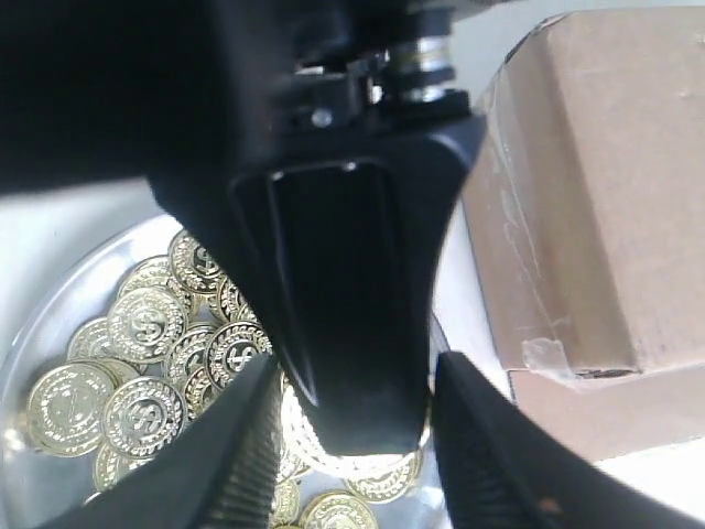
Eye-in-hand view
Estimate how far from the lens the spot at pixel column 154, row 509 is.
approximately 2.5in
Estimate the distance between the camera and the spot at pixel column 572, row 436.
approximately 10.8in
If I'm looking through this camera, how far away is the spot at pixel column 618, row 494?
approximately 2.6in
Give the 3D distance separating the spot at pixel column 630, row 183 and the spot at pixel column 572, row 436.
approximately 5.7in
Is the spot at pixel column 235, row 468 in excess of 7.7in from the lens? Write 1 for yes and 0 for no.
0
